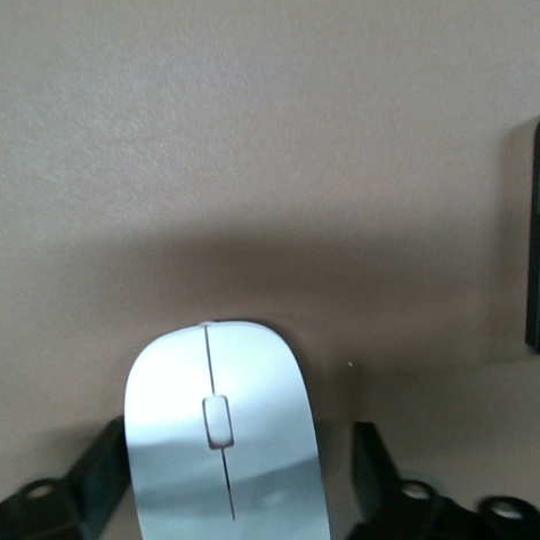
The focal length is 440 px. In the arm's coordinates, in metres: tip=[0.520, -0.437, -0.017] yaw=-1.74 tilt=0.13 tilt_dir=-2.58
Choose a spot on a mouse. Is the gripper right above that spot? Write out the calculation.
Mouse: pixel (218, 425)
Where the gripper would land: (241, 438)
Gap right in the image ≈ -0.008 m
Gap up in the image ≈ 0.022 m
Image right, in the arm's axes = (cos(yaw), sin(yaw)) = (cos(-1.74), sin(-1.74)) = (-0.168, -0.986)
Image up, in the arm's axes = (-sin(yaw), cos(yaw)) = (0.986, -0.168)
Move = gap right × image right + gap up × image up = -0.008 × (-0.168, -0.986) + 0.022 × (0.986, -0.168) = (0.023, 0.004) m
New position = tip + move = (0.520, -0.437) + (0.023, 0.004) = (0.543, -0.433) m
Length of the move = √(0.023² + 0.004²) = 0.023 m
Lined up (within 0.02 m)? 0.023 ≥ 0.02, so no
